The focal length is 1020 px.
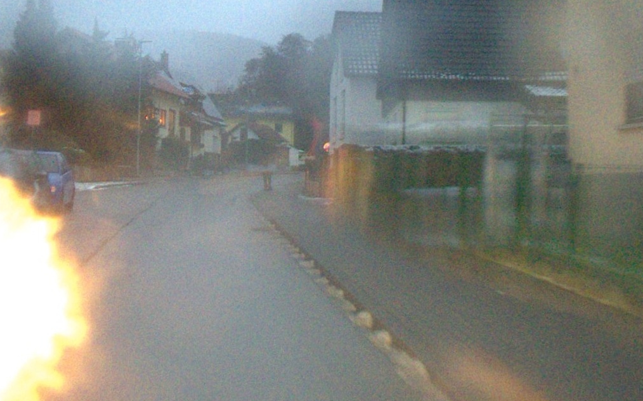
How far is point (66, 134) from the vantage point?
44.2 m

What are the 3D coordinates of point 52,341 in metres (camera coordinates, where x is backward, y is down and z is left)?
(-7.91, 1.05, 2.09)

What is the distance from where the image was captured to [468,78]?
1503 inches

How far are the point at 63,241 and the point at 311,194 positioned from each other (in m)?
19.2

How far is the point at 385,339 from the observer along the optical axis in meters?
8.26

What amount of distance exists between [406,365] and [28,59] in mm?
49924

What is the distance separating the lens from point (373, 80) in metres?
48.5

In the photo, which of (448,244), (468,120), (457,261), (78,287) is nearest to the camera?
(78,287)

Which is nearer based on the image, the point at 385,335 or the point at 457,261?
the point at 385,335

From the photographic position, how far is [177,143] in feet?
249

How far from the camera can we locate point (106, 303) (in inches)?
390

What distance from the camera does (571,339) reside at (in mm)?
7816

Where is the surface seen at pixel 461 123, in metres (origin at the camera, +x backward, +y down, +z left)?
(-38.56, -2.74, -5.21)

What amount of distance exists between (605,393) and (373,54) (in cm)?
4378

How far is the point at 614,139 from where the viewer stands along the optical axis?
15.5 metres

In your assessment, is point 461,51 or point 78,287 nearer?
point 78,287

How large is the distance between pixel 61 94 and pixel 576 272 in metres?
44.1

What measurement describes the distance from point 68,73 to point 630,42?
41236 mm

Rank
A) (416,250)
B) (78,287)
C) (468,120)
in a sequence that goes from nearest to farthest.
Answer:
(78,287), (416,250), (468,120)

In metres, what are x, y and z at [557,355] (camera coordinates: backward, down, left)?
(-7.29, 1.02, -1.63)

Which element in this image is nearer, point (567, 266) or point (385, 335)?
point (385, 335)

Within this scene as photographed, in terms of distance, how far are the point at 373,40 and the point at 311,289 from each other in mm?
39903

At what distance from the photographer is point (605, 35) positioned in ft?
51.7
